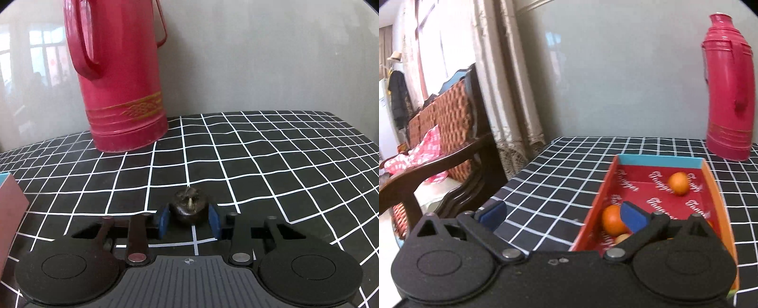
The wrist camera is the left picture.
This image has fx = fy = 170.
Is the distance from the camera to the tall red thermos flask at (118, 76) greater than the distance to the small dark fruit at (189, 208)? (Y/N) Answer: Y
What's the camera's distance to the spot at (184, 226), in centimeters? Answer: 16
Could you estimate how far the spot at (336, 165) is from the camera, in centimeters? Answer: 21
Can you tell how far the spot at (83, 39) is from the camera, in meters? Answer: 0.16
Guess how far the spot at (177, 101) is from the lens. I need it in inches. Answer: 15
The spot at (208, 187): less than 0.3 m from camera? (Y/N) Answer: Y
